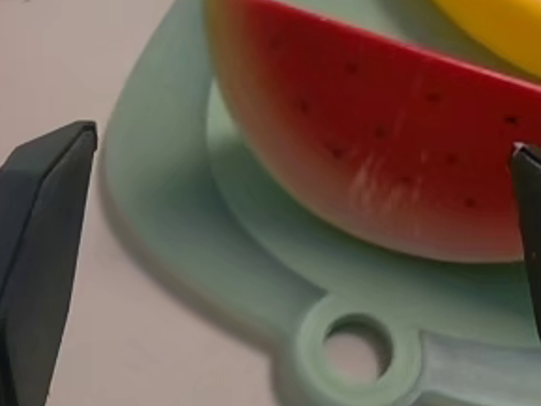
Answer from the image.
I'd like to know the distance between the point at (146, 111) and the point at (32, 195).
1. 14.5 cm
2. 30.9 cm
1. 14.5 cm

Report the point-to-point distance between the point at (208, 365) and the point at (478, 72).
1. 32.0 cm
2. 57.0 cm
3. 17.9 cm
4. 10.0 cm
4. 10.0 cm

Can you tell if the point at (146, 111) is more than 40 cm away from the camera?
1. Yes
2. No
2. No

How far does the point at (180, 122) lie from the point of view of this shot?
1. 43.9 cm
2. 23.6 cm
2. 23.6 cm

